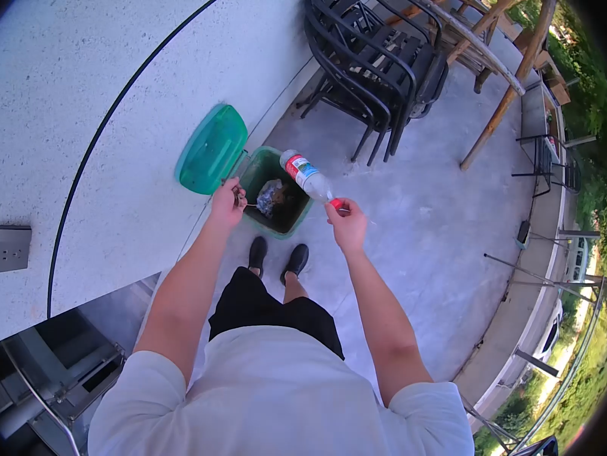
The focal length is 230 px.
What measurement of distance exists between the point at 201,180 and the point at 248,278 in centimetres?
43.1

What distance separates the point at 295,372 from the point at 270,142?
1.423 m

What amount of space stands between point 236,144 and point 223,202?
51.5 cm

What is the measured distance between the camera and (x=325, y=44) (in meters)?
0.676

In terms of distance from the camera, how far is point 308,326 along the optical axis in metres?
0.660

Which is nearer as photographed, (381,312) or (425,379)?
(425,379)

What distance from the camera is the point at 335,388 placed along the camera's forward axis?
287mm

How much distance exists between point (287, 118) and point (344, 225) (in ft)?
3.907

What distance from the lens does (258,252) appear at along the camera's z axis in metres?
1.415

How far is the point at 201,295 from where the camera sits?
1.246 ft

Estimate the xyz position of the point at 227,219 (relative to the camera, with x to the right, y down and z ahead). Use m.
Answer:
(-0.172, -0.019, 0.505)

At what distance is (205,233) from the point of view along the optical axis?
0.461m

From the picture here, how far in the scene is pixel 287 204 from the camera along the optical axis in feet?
4.236

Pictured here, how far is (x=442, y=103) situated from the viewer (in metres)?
1.558

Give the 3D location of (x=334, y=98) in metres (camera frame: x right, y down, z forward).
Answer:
(0.164, -0.646, 1.030)

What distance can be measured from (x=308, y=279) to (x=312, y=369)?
115.4cm

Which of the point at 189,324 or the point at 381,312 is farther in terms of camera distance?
the point at 381,312

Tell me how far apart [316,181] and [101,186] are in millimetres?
538

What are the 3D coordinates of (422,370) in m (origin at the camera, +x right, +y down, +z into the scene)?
(0.213, 0.250, 0.317)

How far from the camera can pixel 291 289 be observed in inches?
47.99
